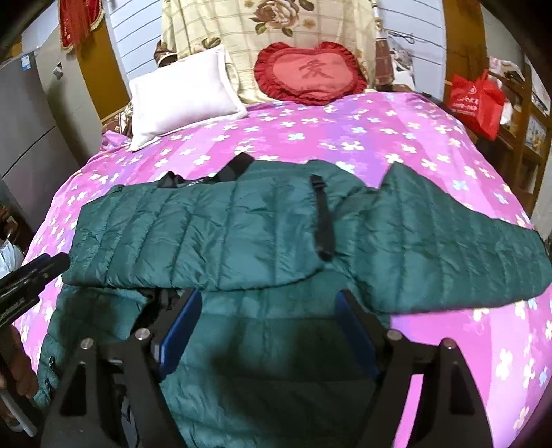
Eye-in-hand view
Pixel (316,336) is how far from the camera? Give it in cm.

15.0 cm

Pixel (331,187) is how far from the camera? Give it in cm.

24.4 cm

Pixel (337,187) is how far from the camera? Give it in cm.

24.4 cm

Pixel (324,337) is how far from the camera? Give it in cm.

14.8 cm

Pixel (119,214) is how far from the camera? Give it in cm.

24.7 cm

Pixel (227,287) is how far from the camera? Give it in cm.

18.4 cm

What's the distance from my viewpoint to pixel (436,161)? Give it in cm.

31.4 cm

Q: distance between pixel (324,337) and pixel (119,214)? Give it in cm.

29.5 cm

